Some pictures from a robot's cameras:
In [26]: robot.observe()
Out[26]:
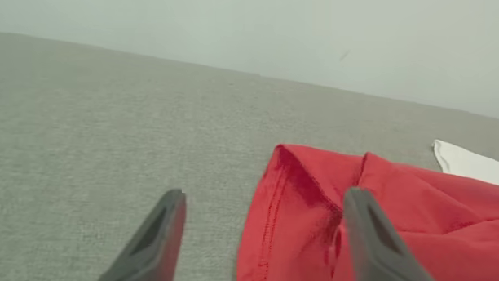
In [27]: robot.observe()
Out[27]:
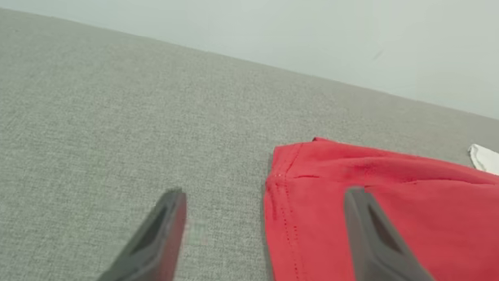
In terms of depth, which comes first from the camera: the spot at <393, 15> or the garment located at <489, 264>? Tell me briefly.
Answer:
The garment located at <489, 264> is the nearer one.
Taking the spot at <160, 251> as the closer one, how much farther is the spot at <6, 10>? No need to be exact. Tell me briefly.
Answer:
I'd say 0.34 metres.
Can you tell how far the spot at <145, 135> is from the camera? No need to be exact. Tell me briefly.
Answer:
0.27 metres or so.
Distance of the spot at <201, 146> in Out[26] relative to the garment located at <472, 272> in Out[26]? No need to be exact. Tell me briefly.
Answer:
Best guess: 0.19 metres.
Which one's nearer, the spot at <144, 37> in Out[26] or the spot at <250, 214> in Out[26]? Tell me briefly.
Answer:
Pretty sure it's the spot at <250, 214> in Out[26].
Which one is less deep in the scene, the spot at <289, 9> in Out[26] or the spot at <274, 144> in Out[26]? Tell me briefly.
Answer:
The spot at <274, 144> in Out[26], it seems.
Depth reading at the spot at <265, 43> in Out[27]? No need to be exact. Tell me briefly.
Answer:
Estimated at 0.62 metres.
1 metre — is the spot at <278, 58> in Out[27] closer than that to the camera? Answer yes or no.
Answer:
Yes.
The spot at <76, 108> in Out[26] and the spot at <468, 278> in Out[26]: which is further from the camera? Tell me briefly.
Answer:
The spot at <76, 108> in Out[26] lies farther out.
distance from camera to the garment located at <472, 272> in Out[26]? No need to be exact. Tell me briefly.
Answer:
Looks like 0.19 metres.
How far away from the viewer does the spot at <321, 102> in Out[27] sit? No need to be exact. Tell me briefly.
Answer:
0.38 metres.
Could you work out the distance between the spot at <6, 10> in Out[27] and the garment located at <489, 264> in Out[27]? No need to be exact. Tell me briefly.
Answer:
They're about 0.49 metres apart.
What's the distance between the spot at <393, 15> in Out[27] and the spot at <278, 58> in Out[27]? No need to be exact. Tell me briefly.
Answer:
About 0.18 metres apart.
